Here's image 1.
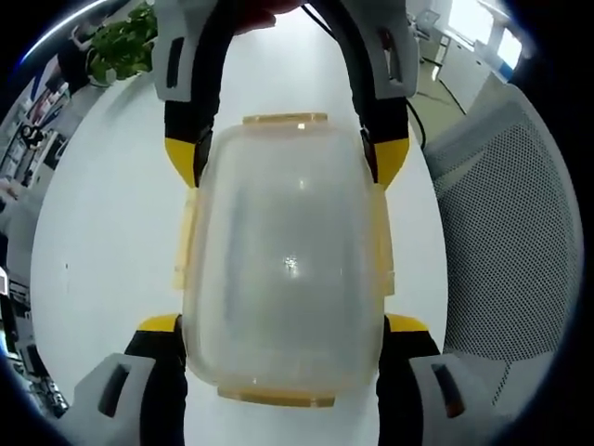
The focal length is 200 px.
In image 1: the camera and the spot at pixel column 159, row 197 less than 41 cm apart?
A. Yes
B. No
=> A.
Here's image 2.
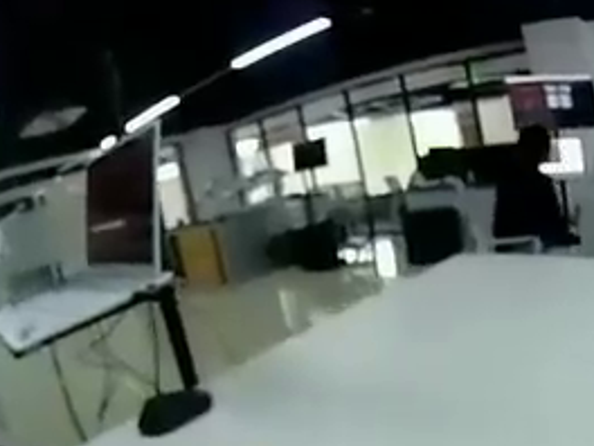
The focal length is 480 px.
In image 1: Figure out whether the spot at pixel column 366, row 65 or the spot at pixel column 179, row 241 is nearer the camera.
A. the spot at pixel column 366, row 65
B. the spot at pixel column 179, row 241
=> A.
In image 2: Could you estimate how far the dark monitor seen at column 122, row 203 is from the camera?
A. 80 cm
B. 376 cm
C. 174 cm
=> A.
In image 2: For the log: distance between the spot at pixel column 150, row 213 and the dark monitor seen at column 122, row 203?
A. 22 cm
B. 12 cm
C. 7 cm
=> B.
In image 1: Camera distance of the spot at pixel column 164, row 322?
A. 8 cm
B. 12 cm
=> A.
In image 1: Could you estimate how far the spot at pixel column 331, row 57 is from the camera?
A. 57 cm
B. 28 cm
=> B.
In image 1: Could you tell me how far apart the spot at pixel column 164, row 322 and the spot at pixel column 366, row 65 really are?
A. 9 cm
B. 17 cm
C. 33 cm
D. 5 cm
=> B.
